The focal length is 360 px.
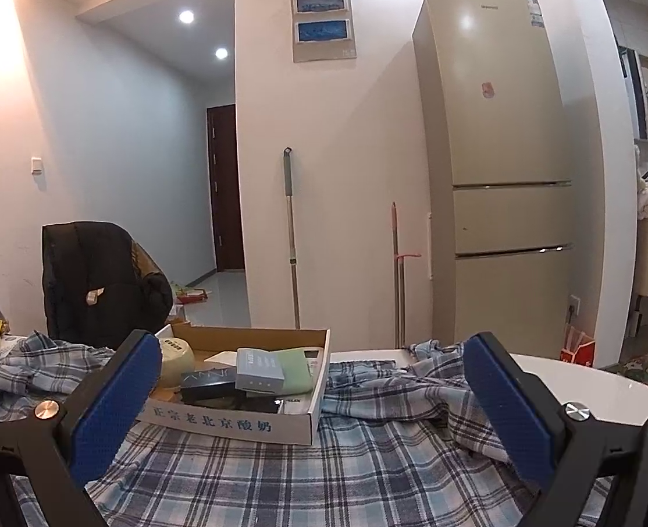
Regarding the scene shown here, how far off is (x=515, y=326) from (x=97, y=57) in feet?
10.38

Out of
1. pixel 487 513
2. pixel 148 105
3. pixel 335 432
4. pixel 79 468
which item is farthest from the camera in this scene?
pixel 148 105

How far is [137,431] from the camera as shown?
11.90 inches

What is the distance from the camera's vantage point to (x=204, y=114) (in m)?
4.17

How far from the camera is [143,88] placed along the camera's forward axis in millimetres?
2732

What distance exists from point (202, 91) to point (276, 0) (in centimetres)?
295.9

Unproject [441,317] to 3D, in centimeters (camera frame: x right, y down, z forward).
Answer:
(52.7, 24.6, 153.5)

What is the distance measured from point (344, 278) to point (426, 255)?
0.42 m

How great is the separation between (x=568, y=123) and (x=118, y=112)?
313.0 centimetres

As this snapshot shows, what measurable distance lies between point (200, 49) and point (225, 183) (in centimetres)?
180.0

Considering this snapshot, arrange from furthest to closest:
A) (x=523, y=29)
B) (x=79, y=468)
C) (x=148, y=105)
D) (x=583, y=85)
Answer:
(x=148, y=105) > (x=583, y=85) > (x=523, y=29) > (x=79, y=468)

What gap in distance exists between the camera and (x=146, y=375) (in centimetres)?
9.9

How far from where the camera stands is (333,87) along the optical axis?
1.62 metres

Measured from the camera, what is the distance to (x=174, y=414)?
311 mm

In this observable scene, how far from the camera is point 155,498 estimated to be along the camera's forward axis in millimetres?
220

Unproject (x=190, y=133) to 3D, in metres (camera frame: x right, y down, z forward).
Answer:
(-1.577, -1.511, 3.813)

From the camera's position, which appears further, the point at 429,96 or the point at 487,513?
the point at 429,96

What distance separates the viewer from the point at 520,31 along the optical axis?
1.03 meters

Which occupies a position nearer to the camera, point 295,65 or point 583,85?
point 583,85

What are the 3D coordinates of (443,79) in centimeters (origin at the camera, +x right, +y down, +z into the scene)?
(44.1, -65.3, 111.9)

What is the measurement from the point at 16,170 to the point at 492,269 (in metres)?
2.41

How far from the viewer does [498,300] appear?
1.25 meters

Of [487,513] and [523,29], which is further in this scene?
[523,29]
